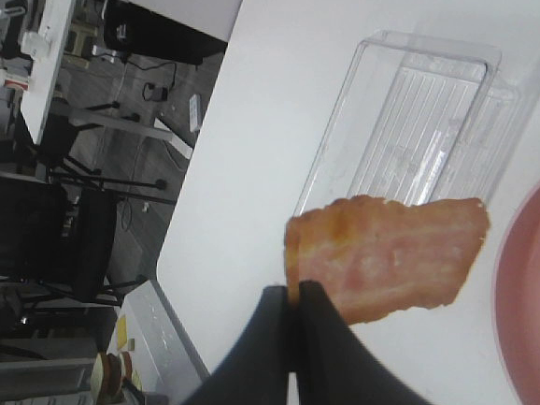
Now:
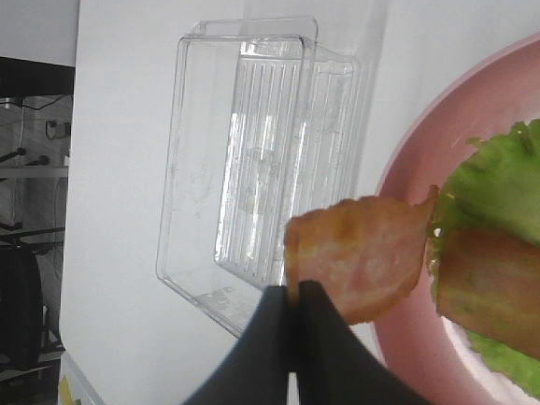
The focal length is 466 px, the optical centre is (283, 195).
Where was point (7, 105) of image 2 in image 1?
[113, 58]
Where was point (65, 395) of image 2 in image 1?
[121, 331]
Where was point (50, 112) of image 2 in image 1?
[152, 75]
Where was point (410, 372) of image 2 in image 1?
[517, 353]
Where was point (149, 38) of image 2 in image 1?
[311, 33]
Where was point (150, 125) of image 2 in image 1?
[294, 108]
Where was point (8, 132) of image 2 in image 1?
[108, 84]
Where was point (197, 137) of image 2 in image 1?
[342, 127]
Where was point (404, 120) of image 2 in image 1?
out of view
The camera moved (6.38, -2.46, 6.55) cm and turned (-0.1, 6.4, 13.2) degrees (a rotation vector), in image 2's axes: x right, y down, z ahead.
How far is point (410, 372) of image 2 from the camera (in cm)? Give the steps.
Match in image 1: (517, 353)
Lens distortion: small
Without the rotation = (517, 353) rotated by (0.1, -6.4, -13.2) degrees = (483, 295)
Disparity in y = 295 - 372 = -77 px
Pixels from centre = 295 - 195 = 100 px
Depth = (focal length * move down - pixels from centre * move ahead) / disparity = (466 * (-2.46) - 100 * 6.55) / (-77) = (-1146.36 - 655) / (-77) = -1801.36 / (-77) = 23.4 cm
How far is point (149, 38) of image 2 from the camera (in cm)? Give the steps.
Match in image 1: (311, 33)
Lens distortion: small
Without the rotation = (311, 33) rotated by (0.1, -6.4, -13.2) degrees = (221, 35)
Disparity in x = 221 - 149 = 72 px
Pixels from centre = 221 - 283 = -62 px
Depth = (focal length * move right - pixels from centre * move ahead) / disparity = (466 * 6.38 - (-62) * 6.55) / 72 = (2973.08 - (-406.1)) / 72 = 3379.18 / 72 = 46.9 cm
